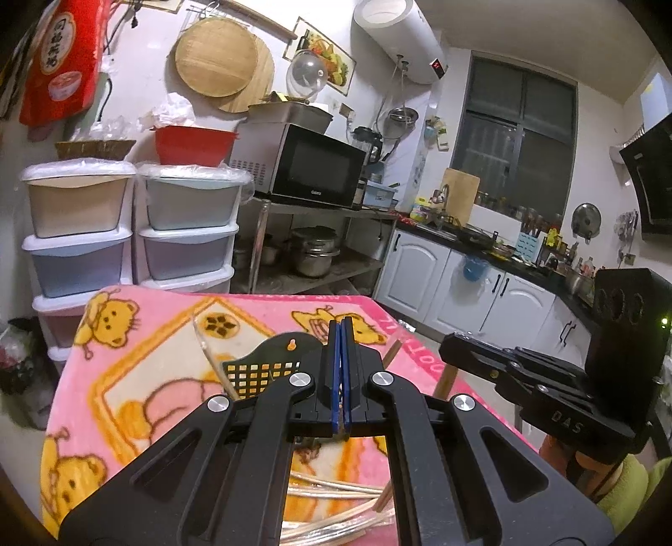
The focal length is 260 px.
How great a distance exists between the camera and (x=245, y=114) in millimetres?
951

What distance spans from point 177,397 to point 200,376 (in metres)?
0.062

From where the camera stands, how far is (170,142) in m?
0.557

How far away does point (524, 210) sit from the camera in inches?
68.03

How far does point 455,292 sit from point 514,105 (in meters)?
1.926

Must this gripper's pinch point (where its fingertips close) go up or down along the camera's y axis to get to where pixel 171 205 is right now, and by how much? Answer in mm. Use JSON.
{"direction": "up", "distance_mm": 203}

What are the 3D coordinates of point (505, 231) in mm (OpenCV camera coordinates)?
(1412, -299, 1803)

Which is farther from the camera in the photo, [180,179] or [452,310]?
[452,310]

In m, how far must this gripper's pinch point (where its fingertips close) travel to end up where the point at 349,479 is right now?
0.280

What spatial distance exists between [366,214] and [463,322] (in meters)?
1.004

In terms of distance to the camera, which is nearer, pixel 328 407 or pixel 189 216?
pixel 328 407

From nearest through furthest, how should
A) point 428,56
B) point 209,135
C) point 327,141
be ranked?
point 209,135 → point 327,141 → point 428,56

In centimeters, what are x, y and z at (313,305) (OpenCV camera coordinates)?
(-5.8, 10.4, 70.5)

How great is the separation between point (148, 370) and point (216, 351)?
0.460ft

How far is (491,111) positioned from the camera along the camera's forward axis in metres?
1.789

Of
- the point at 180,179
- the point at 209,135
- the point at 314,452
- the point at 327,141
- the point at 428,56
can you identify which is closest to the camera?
the point at 314,452

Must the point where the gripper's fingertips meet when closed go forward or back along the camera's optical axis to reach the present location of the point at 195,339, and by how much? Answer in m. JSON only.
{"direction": "forward", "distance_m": 0.313}

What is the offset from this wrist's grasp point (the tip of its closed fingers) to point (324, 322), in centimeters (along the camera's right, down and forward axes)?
(-2.7, 10.1, 50.5)

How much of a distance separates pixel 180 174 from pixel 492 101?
263.3 cm

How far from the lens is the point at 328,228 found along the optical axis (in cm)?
148.1

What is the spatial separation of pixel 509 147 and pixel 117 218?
2.705 metres

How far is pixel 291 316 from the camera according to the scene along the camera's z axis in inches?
24.63

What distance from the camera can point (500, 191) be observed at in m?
1.886

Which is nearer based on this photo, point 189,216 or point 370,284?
point 189,216

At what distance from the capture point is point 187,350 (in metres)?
0.407

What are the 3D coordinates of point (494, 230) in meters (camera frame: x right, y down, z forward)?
(1.332, -0.308, 1.854)

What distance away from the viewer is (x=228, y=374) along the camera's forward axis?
0.276 metres
